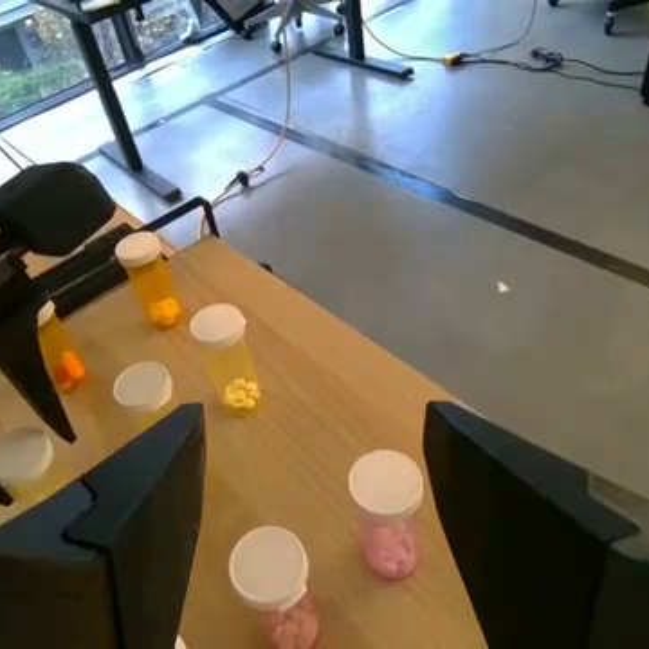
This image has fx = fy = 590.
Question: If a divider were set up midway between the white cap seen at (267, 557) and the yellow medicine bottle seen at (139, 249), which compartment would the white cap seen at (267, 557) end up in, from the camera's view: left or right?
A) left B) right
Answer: B

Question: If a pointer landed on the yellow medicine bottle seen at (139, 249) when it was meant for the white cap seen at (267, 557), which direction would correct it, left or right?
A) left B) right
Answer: B

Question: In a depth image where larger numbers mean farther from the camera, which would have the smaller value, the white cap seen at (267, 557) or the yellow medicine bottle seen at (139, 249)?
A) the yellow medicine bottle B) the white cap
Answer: B

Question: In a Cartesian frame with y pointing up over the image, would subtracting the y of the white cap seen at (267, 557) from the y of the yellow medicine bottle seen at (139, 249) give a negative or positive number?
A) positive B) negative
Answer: A

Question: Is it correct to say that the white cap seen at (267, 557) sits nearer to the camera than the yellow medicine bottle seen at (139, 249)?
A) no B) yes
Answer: B

